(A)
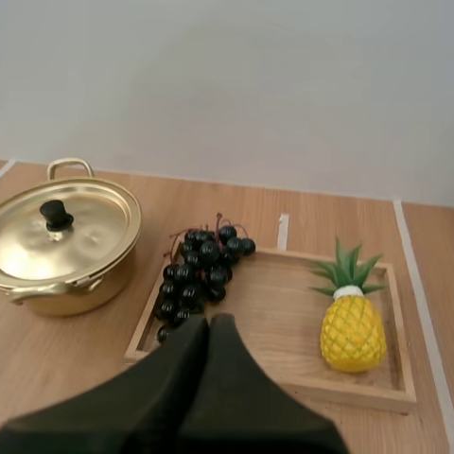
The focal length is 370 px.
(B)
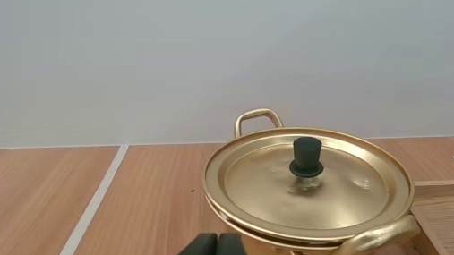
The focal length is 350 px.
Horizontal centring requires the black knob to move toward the left.
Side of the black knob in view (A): left.
